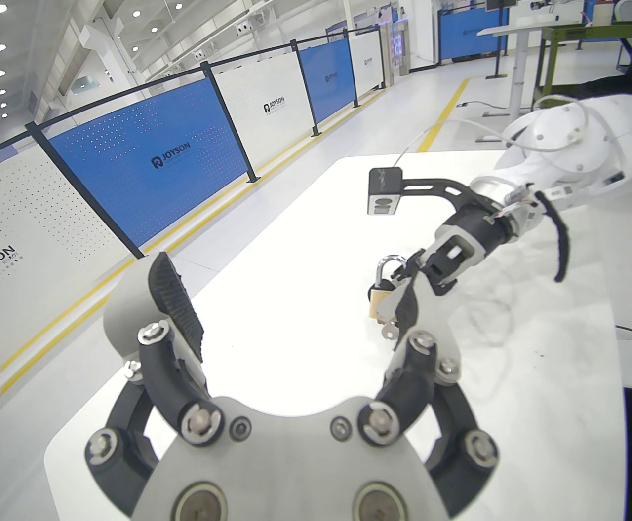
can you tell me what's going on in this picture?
a robot gripper is open over a table while another robot arm reaches in at a padlock, with printed barrier panels lining the floor behind.
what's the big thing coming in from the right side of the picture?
it's a robot arm with a gripper on its end.
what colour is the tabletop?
the tabletop is white.
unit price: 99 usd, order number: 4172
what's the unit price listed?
the unit price is 99 usd.
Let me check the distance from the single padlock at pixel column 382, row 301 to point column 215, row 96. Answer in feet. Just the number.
8.6
